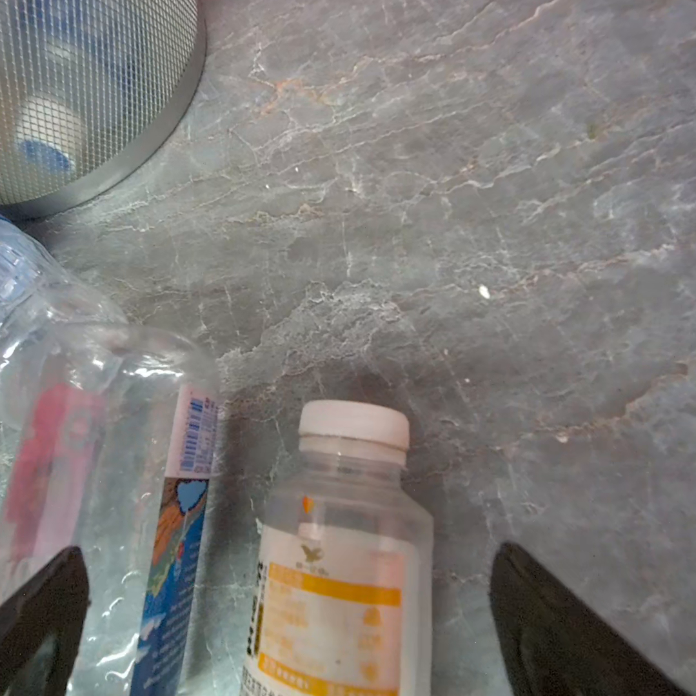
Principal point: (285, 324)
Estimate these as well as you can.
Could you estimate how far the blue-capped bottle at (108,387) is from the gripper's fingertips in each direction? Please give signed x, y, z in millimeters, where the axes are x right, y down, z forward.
(-62, -29, 61)
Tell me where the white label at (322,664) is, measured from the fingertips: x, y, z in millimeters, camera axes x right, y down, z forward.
(12, 35, 22)
